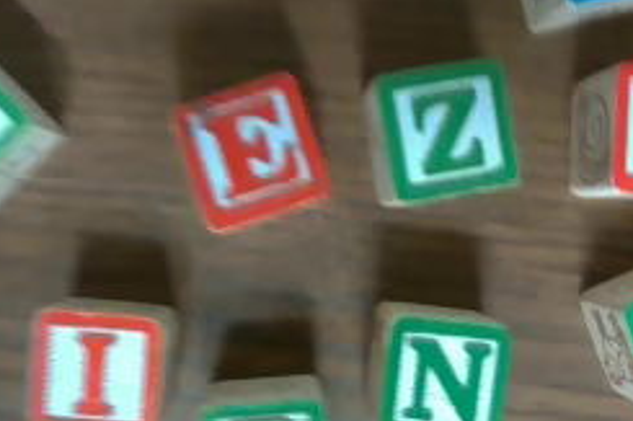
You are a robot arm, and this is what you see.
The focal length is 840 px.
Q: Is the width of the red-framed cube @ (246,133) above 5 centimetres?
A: no
